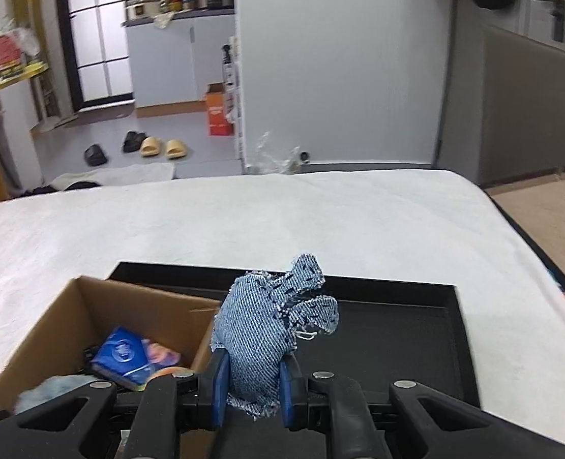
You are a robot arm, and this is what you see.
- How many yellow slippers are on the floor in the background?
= Two slippers
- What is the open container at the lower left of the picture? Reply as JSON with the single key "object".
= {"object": "cardboard box"}
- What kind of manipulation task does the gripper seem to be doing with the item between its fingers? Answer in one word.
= Pick-and-place
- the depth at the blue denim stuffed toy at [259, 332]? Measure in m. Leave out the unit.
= 0.124
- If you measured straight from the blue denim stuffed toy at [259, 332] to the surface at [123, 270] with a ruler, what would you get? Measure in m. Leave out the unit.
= 0.344
